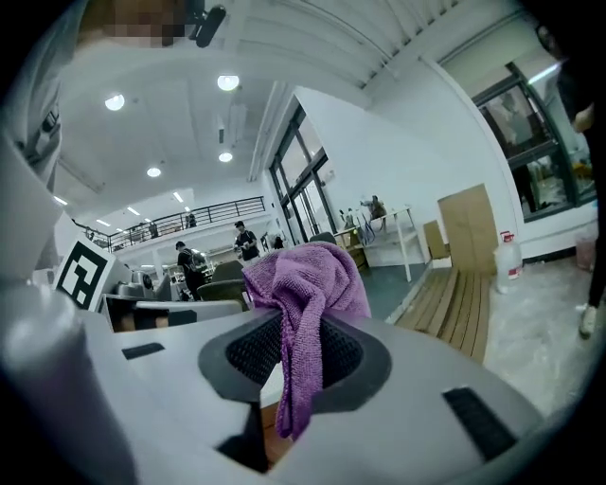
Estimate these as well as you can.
The surface at (387, 193) appears at a camera distance of 1.9 metres.
The depth of the surface at (203, 182) is 5.3 metres.
The distance separating the surface at (295, 196) and the surface at (291, 206) is roughly 0.5 metres.
Judging by eye, the surface at (185, 132) is 3.2 metres from the camera.
In the real scene, the surface at (387, 193) and the surface at (203, 182) are separated by 6.7 metres, point to point.
The distance from the surface at (199, 169) to the surface at (185, 132) is 1.9 metres.
